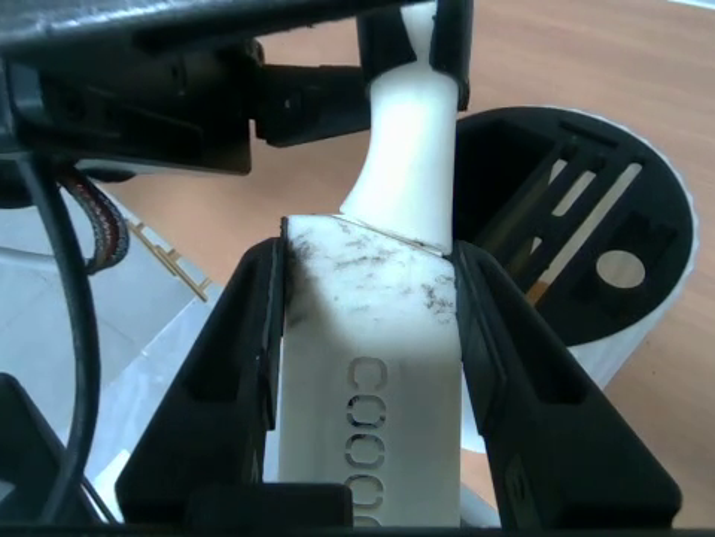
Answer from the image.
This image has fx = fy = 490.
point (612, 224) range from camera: 24.1 centimeters
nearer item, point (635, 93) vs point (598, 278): point (598, 278)
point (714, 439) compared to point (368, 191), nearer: point (368, 191)
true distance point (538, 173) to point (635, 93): 39.2 centimeters
